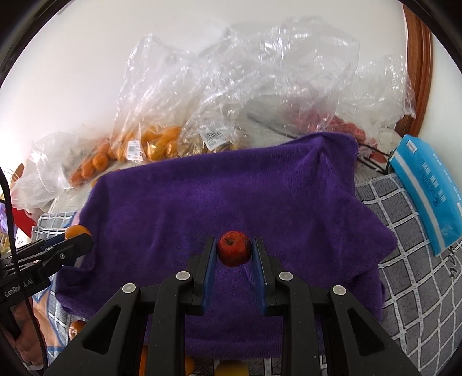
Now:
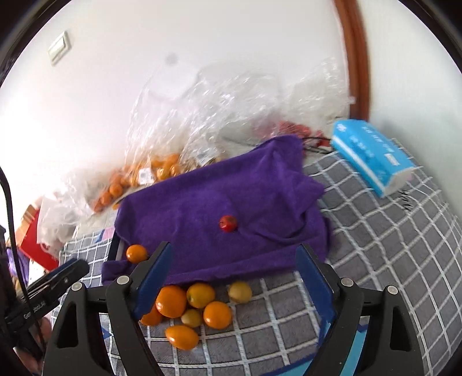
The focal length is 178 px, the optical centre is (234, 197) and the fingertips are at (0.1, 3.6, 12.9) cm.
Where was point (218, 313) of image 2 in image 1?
out of view
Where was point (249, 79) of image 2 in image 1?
[311, 36]
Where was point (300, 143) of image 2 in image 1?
[355, 149]
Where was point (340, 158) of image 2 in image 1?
[400, 186]
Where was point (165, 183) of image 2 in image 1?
[154, 166]
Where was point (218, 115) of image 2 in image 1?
[247, 81]
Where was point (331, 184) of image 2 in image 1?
[388, 223]
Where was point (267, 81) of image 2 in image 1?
[338, 46]
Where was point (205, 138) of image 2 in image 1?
[221, 110]
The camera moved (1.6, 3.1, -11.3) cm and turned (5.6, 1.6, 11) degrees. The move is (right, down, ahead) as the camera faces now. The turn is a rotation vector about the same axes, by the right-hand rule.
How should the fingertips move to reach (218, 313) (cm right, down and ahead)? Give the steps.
Match in image 1: out of view, so can't triangulate
Depth ≈ 16.1 cm
Right of the camera ≈ -1.7 cm
Down from the camera ≈ 12.4 cm
From the fingertips = (right, down, depth) − fingertips = (-1.7, 12.4, 16.1) − (0.1, 3.6, 12.9) = (-1.8, 8.8, 3.2) cm
Would the fingertips close on that exact spot? no
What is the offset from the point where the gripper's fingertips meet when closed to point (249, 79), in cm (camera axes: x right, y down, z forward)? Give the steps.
Match in image 1: (311, 36)
Lens distortion: too large to triangulate
Depth ≈ 23.4 cm
Right of the camera ≈ 2.3 cm
Down from the camera ≈ -18.3 cm
From the fingertips = (right, down, depth) − fingertips = (2.3, -18.3, 23.4) − (0.1, 3.6, 12.9) = (2.2, -21.9, 10.5) cm
Would the fingertips close on that exact spot? no
